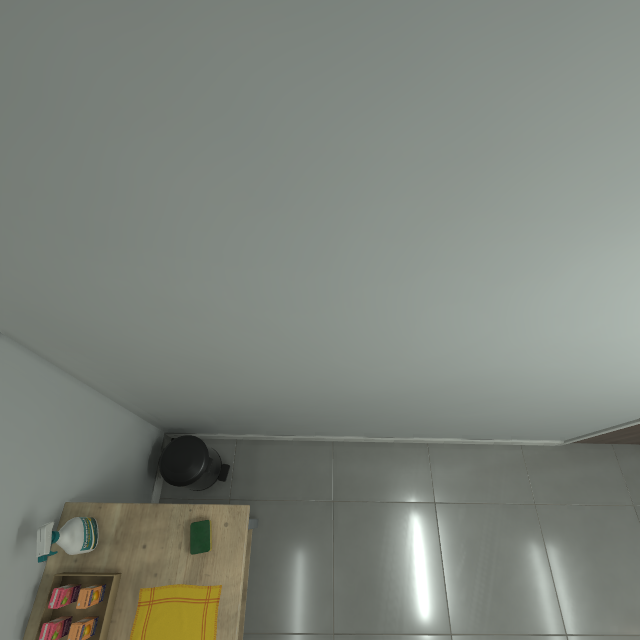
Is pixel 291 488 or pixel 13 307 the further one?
pixel 291 488

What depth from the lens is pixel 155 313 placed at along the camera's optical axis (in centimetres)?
89.7

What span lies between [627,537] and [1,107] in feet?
10.245

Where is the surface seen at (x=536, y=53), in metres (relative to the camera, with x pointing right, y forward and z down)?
(0.231, 0.387, -0.284)

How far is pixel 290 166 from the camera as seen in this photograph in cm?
51.6

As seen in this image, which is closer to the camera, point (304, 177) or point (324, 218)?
point (304, 177)

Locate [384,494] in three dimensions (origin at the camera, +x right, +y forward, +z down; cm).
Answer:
(38.3, 215.9, 103.6)

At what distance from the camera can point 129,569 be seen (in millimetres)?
1203

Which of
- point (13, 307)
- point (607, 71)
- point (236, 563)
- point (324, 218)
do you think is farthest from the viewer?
point (236, 563)

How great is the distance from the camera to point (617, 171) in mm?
517

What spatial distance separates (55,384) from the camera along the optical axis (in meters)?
1.226

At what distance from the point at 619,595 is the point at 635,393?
1.388m

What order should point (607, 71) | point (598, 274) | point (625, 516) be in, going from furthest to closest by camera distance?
point (625, 516)
point (598, 274)
point (607, 71)

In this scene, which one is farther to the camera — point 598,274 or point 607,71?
point 598,274

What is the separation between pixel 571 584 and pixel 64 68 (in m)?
2.866

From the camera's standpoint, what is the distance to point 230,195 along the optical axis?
0.564m

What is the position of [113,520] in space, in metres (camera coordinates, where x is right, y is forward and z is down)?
(-0.720, 1.268, 0.699)

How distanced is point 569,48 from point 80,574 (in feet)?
5.517

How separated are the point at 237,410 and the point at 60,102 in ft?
4.744

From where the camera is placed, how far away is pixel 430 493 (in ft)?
7.125

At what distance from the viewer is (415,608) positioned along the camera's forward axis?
1906 mm

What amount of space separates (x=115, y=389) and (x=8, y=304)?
66.2 cm

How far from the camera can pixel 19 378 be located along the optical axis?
3.518 feet
